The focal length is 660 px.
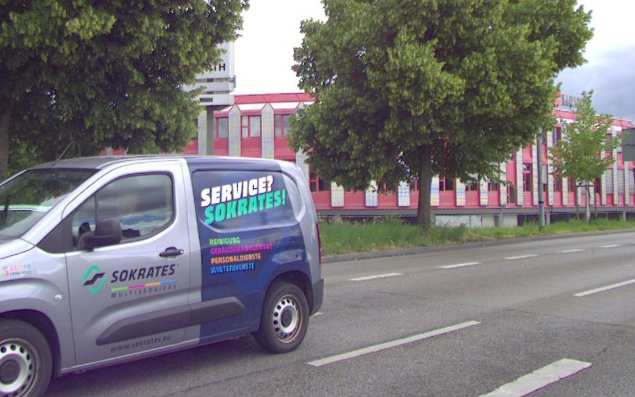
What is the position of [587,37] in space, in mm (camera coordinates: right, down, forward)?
(8133, -4787, 22288)

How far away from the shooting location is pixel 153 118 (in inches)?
531

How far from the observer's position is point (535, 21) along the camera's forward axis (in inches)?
874

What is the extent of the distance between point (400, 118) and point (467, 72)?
7.42ft

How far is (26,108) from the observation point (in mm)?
12966

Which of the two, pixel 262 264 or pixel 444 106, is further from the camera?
pixel 444 106

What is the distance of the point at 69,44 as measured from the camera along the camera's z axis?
1020 centimetres

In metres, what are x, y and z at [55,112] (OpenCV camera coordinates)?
(-5.07, -1.60, 12.14)

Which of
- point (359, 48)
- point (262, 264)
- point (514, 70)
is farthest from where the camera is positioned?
point (359, 48)

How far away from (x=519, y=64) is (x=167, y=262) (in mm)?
17677

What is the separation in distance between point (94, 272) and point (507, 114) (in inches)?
722

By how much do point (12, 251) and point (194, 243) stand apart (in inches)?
60.9

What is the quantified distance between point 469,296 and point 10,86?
937cm

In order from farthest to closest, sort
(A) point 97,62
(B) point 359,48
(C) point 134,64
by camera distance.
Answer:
(B) point 359,48 > (C) point 134,64 > (A) point 97,62

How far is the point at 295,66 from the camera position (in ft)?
82.8

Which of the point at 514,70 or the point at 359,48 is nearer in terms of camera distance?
the point at 514,70

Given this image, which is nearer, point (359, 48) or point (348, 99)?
point (348, 99)

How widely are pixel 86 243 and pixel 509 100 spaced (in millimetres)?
17223

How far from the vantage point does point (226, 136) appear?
42141mm

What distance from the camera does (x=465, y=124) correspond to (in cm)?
2172

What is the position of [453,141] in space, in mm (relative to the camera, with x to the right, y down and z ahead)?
(4450, -1836, 23404)

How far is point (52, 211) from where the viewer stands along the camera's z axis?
14.4 feet

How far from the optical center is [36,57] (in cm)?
1163
